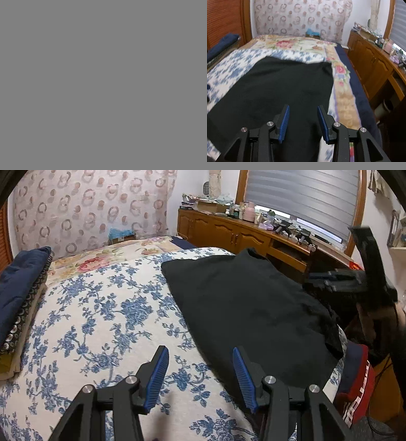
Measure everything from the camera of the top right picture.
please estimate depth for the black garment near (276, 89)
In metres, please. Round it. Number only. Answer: 0.2
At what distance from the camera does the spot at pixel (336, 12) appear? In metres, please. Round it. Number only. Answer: 1.4
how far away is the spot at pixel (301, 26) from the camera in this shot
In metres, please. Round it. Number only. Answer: 1.8
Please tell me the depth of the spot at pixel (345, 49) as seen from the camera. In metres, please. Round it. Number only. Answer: 1.9
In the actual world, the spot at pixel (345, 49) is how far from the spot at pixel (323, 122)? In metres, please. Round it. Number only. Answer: 2.2
